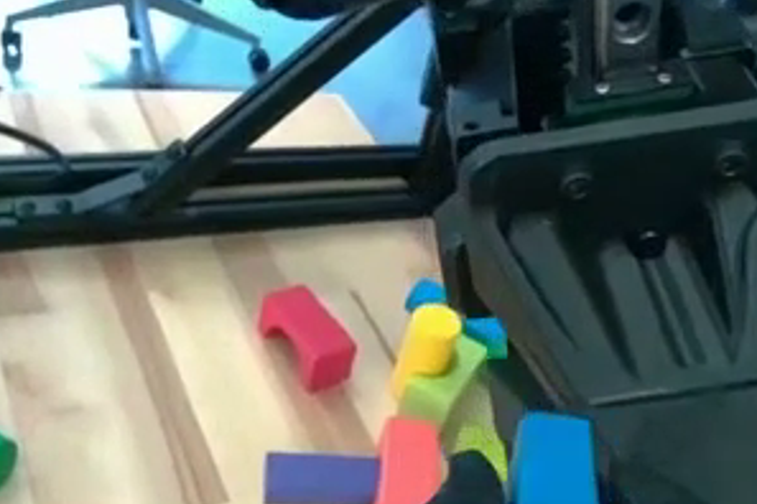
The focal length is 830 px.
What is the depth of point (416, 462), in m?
0.44
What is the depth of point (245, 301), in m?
0.53
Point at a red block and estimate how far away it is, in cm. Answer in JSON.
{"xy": [294, 319], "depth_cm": 49.0}
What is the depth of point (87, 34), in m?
2.19
